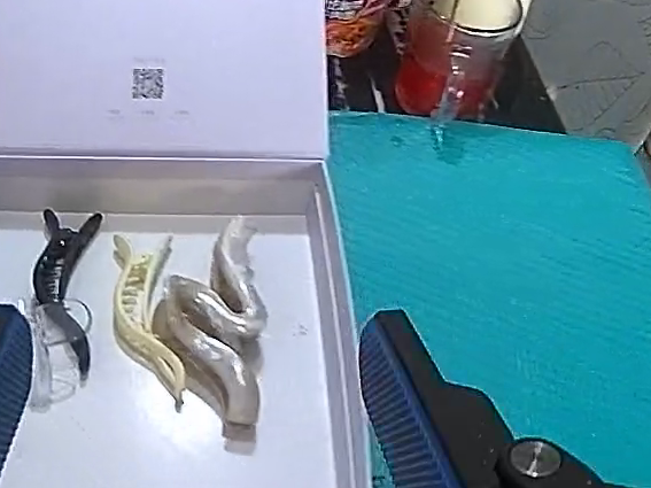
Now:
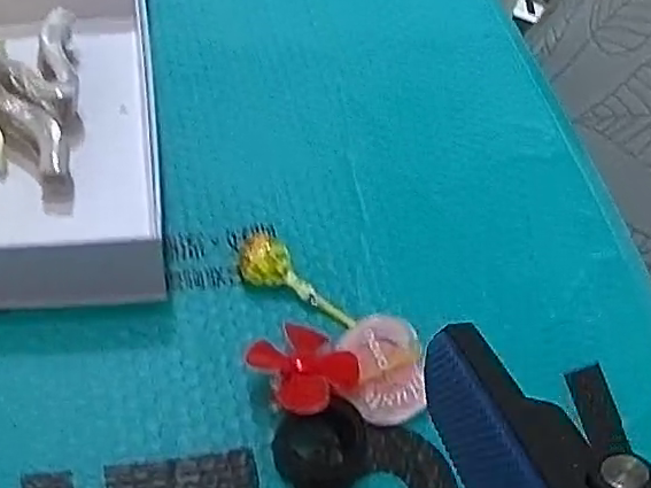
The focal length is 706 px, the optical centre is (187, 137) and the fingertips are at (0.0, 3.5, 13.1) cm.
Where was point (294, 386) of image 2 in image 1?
out of view
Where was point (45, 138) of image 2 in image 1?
[232, 380]
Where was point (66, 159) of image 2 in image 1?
[257, 404]
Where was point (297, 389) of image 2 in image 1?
out of view
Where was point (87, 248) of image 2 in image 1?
out of view
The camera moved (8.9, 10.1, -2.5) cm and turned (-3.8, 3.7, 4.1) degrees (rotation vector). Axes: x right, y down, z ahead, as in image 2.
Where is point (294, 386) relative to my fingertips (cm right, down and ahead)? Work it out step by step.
Same point in image 1: out of view, so can't triangulate
Depth by eye ≈ 30.1 cm
Right of the camera ≈ 4.8 cm
Down from the camera ≈ 11.2 cm
Offset = (right, down, depth) - fingertips = (4.8, 11.2, 30.1) - (0.0, 3.5, 13.1) = (4.8, 7.7, 17.0) cm
Would closing now pinch that exact spot? no
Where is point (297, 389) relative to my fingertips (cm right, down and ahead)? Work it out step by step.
Same point in image 1: out of view, so can't triangulate
Depth by eye ≈ 29.9 cm
Right of the camera ≈ 5.0 cm
Down from the camera ≈ 11.3 cm
Offset = (right, down, depth) - fingertips = (5.0, 11.3, 29.9) - (0.0, 3.5, 13.1) = (5.0, 7.8, 16.8) cm
Would closing now pinch that exact spot? no
